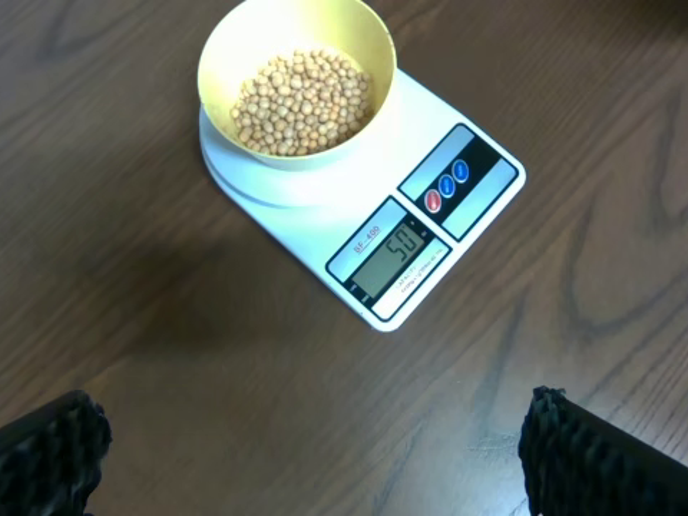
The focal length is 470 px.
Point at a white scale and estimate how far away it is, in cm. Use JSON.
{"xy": [379, 217], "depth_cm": 31.3}
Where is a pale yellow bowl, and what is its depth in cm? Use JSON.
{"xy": [271, 27], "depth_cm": 30.8}
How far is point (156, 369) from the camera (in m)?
0.322
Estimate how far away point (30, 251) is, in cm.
35.5
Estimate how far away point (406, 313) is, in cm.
30.2
